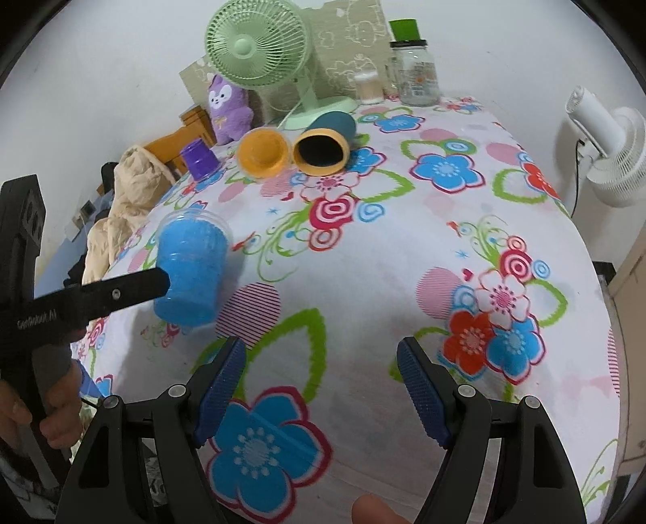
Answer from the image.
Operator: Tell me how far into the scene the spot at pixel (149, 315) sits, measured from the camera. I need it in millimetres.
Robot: 230 mm.
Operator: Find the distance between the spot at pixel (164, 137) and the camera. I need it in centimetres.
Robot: 64.3 cm.
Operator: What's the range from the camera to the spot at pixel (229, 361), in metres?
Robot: 0.094 m.
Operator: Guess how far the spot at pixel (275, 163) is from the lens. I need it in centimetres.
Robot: 34.2 cm.
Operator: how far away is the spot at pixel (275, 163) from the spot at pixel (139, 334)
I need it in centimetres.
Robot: 29.7 cm.
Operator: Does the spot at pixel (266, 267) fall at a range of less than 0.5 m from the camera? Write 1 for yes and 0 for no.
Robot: 1
